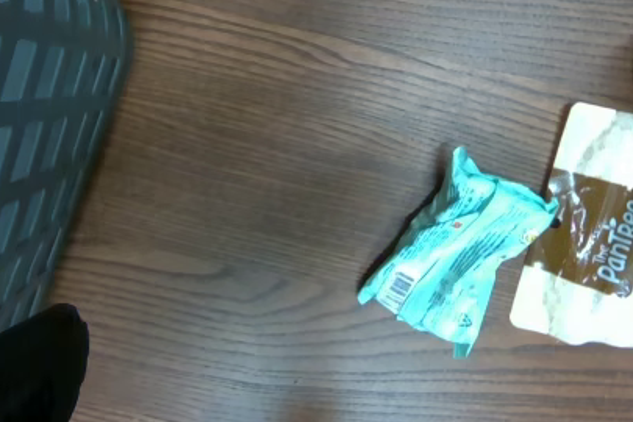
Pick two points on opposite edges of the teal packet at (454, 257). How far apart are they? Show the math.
Physical size ~ 11.1 cm
Edges: (411, 326), (503, 180)
Size in pixels = sqrt((503 - 411)**2 + (326 - 180)**2) = 173 px
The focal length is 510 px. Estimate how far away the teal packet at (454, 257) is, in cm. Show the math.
Distance = focal length * physical size / size in pixels = 510 * 11.1 / 173 = 32.7 cm
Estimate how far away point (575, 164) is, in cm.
33.1
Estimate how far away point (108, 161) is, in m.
0.333
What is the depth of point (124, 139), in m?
0.331
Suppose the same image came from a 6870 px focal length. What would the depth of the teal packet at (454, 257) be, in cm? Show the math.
Distance = focal length * physical size / size in pixels = 6870 * 11.1 / 173 = 440.8 cm
